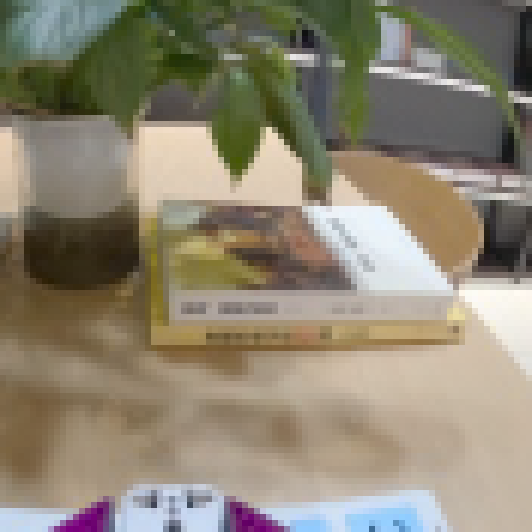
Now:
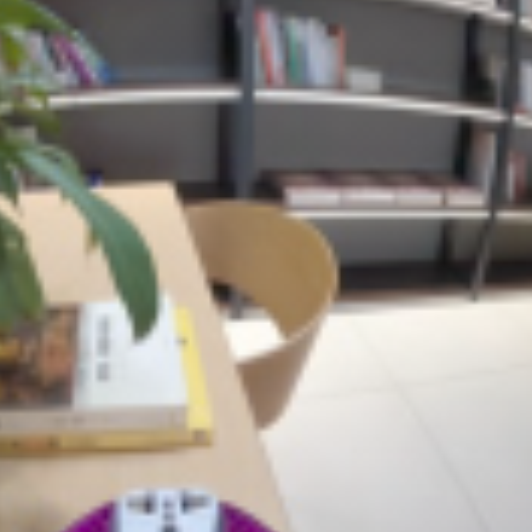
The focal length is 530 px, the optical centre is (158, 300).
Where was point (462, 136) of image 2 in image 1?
[508, 125]
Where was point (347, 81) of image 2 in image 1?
[413, 59]
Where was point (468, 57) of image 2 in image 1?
[521, 48]
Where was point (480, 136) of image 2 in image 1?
[529, 124]
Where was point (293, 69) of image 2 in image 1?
hidden
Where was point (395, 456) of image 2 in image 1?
hidden
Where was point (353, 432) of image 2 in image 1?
hidden
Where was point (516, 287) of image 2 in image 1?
out of view
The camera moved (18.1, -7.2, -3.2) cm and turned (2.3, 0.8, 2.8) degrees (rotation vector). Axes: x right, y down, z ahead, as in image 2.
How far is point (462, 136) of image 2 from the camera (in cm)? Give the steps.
Same point in image 1: (508, 125)
Lens distortion: too large to triangulate
Depth ≈ 198.6 cm
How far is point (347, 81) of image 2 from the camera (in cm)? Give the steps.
Same point in image 1: (413, 59)
Lens distortion: too large to triangulate
Depth ≈ 168.1 cm
